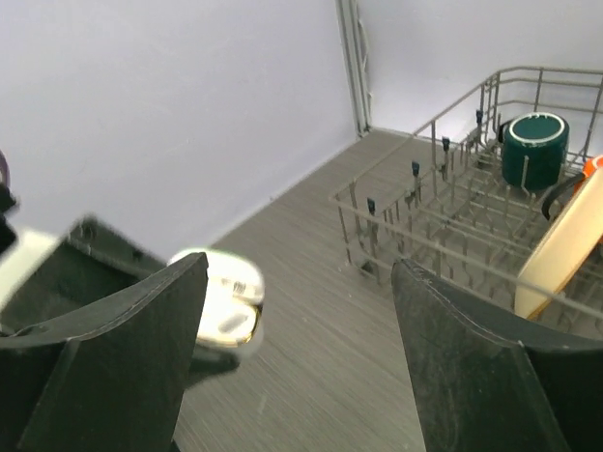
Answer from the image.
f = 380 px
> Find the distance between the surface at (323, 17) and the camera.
Approximately 77.7 cm.
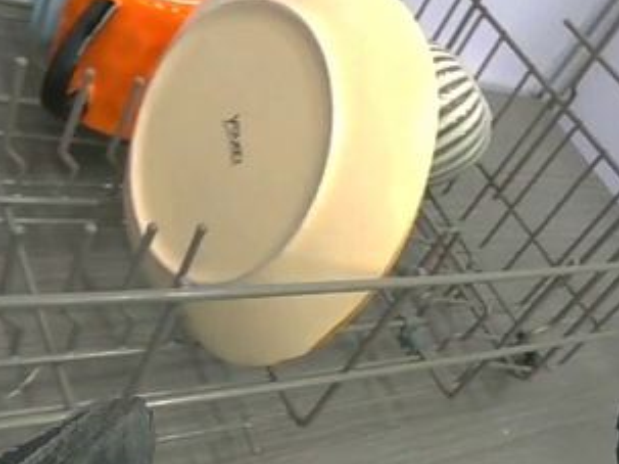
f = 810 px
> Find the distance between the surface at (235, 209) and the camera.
Approximately 37.3 cm.
